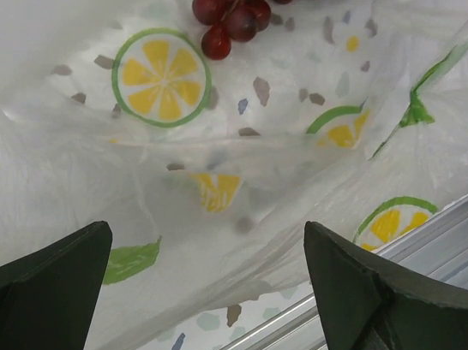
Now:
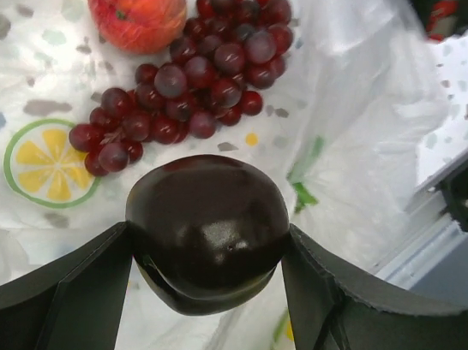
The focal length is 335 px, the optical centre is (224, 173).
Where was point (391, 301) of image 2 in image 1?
on the gripper
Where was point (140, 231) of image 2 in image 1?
moved
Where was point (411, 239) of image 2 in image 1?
[447, 257]
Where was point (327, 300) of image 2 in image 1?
on the gripper
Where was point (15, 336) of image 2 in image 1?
on the gripper
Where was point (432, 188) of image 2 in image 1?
out of view
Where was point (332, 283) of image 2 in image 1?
on the gripper
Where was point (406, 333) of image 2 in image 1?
on the gripper
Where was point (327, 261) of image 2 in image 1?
on the gripper
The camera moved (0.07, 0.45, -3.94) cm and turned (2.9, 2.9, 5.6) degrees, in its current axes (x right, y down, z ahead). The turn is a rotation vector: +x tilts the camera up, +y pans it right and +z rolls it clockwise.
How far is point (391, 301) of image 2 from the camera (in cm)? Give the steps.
In image 1: it moves with the camera, so can't triangulate
Estimated depth ≈ 6.4 cm
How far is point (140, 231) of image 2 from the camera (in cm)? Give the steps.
In image 1: it moved, so can't triangulate
Estimated depth ≈ 12.2 cm
